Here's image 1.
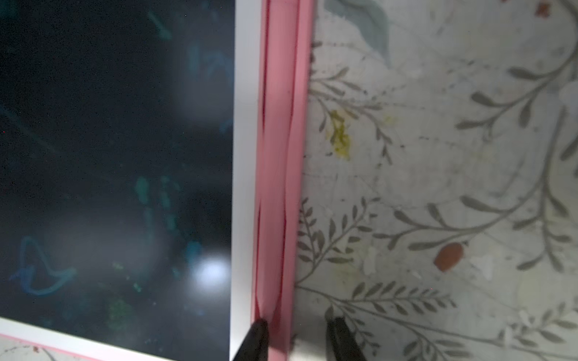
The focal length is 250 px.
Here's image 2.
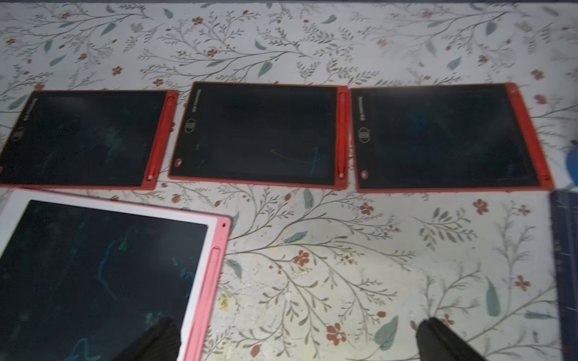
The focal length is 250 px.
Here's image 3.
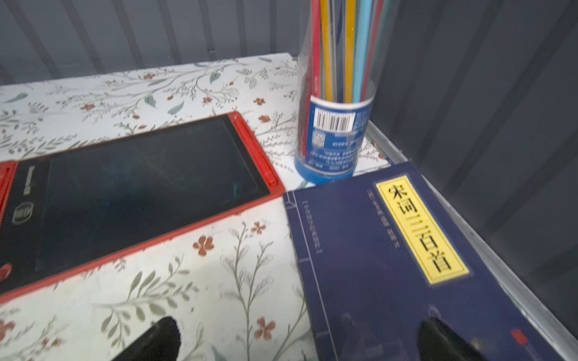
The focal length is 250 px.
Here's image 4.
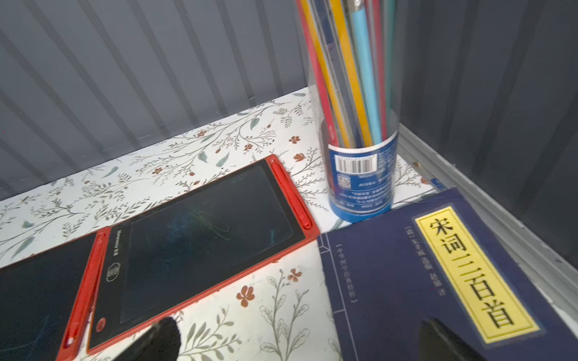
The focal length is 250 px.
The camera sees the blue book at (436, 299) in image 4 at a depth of 0.160 m.
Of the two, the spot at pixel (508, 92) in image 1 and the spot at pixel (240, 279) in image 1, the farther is the spot at pixel (240, 279) in image 1.
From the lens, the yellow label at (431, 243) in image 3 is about 0.182 m away.
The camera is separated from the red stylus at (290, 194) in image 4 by 0.275 m.
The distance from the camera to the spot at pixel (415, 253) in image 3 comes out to 0.179 m.
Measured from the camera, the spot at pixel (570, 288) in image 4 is 0.191 m away.
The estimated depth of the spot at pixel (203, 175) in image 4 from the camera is 0.342 m.
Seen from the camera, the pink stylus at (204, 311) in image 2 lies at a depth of 0.249 m.
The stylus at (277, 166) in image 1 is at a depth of 0.086 m.
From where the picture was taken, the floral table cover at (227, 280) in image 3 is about 0.180 m away.
